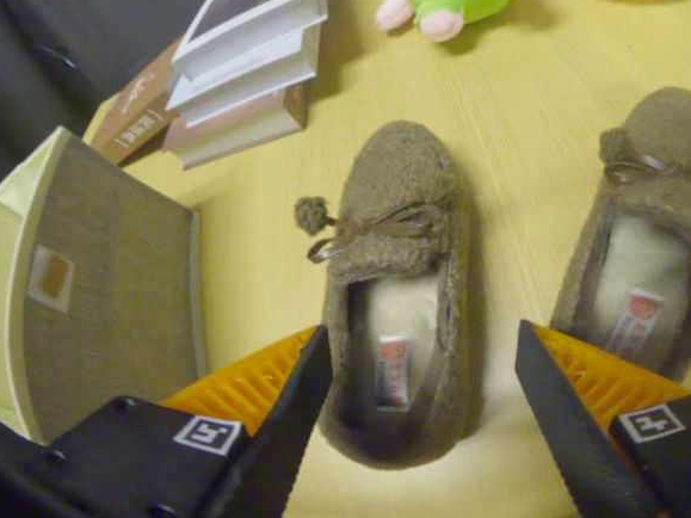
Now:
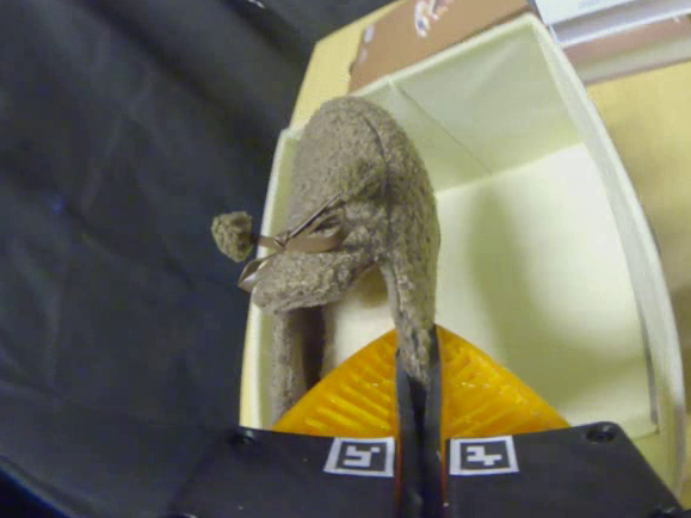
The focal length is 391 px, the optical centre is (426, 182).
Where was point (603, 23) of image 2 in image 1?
[217, 103]
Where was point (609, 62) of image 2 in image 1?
[213, 142]
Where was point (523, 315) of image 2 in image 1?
hidden
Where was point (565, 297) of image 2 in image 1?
hidden
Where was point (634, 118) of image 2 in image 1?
[228, 194]
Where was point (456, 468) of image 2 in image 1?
on the gripper
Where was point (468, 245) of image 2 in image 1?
hidden
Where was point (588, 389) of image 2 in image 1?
hidden
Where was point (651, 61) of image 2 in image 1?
[252, 135]
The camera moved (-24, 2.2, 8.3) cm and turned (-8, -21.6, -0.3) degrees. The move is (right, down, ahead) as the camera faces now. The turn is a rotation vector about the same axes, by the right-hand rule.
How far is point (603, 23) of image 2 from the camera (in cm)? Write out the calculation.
Same point in image 1: (217, 103)
Lens distortion: too large to triangulate
Depth by eye ≈ 30.1 cm
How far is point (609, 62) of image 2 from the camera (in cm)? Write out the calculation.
Same point in image 1: (213, 142)
Lens distortion: too large to triangulate
Depth by eye ≈ 32.0 cm
